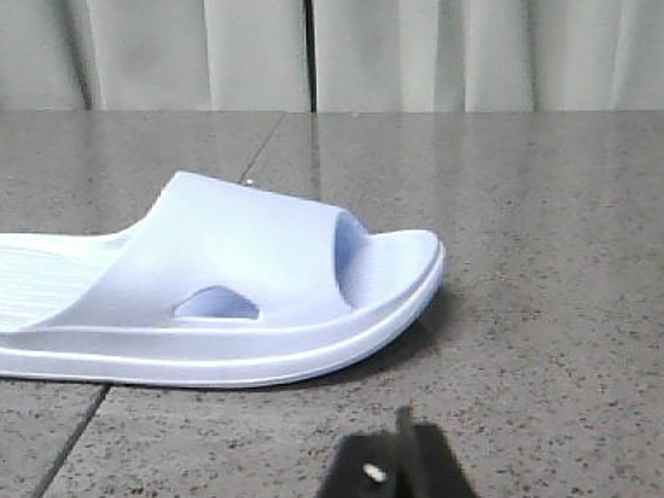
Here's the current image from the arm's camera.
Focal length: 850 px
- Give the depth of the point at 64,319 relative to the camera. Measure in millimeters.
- 323 mm.
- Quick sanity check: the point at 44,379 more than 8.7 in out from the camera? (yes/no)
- Yes.
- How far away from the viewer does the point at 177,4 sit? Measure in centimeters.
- 75.9 cm.
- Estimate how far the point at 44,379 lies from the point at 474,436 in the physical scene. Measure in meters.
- 0.168 m.
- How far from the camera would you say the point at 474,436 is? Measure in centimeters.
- 28.8 cm.
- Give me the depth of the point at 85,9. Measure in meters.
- 0.764 m.
